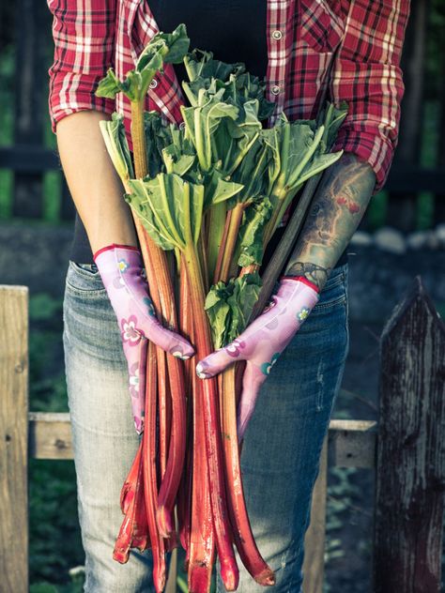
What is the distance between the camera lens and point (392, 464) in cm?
248

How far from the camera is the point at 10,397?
250 cm

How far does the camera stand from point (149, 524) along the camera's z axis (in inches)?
70.6

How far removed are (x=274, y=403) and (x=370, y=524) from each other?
1.92 metres

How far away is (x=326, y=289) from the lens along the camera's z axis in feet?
6.25

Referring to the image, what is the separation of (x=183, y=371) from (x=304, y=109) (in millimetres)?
596

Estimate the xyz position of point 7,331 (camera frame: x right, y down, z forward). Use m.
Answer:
(-0.58, 0.10, 2.45)

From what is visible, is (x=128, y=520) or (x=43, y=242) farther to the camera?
(x=43, y=242)

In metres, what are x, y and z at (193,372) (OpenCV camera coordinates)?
(-0.06, 0.15, 1.77)

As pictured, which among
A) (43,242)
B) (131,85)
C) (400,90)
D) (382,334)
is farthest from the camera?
(43,242)

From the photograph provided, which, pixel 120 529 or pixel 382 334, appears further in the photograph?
pixel 382 334

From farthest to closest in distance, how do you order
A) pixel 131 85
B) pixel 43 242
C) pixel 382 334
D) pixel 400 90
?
pixel 43 242, pixel 382 334, pixel 400 90, pixel 131 85

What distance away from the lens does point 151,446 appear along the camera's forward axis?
177 centimetres

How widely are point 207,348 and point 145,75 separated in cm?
52

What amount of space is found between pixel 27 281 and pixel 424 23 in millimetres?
2999

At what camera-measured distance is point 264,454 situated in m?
1.95

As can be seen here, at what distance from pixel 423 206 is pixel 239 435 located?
24.8ft

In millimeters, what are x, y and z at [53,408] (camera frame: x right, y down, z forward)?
(-774, 515, 4156)

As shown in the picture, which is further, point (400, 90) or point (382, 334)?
point (382, 334)

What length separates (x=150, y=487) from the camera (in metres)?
1.76

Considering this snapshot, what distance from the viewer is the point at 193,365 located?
1.76 metres

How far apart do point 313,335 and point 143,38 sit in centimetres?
70

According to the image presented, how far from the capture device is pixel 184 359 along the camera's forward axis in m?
1.75
